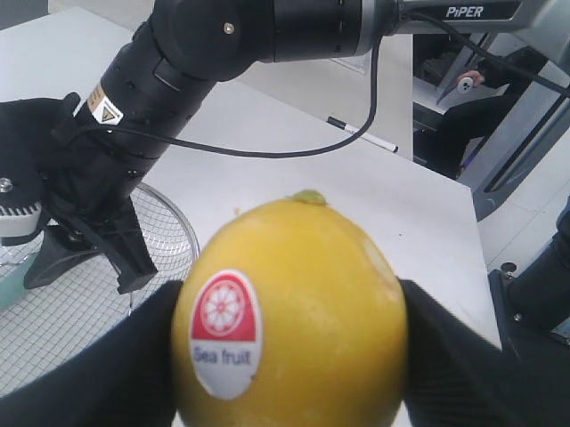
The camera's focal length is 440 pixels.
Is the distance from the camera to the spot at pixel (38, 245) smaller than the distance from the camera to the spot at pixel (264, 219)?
No

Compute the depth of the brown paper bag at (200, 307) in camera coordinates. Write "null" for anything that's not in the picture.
null

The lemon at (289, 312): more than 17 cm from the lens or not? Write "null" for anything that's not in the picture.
No

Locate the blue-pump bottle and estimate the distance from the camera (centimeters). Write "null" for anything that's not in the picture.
null

